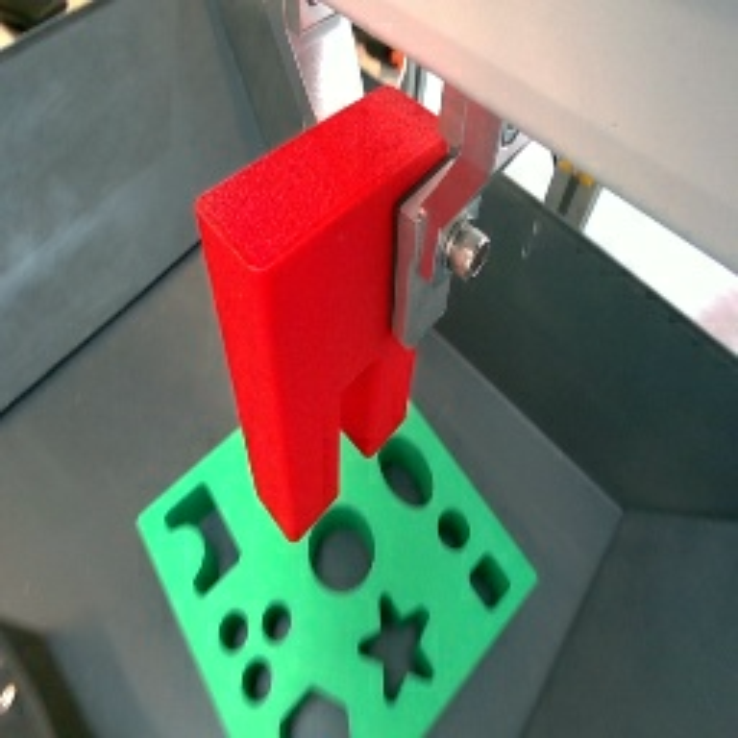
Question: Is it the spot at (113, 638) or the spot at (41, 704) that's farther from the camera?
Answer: the spot at (113, 638)

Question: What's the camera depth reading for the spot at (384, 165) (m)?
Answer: 0.115m

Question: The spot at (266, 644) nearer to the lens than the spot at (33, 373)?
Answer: yes

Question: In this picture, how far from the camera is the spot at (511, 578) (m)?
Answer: 0.350m

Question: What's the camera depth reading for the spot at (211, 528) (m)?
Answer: 0.404m

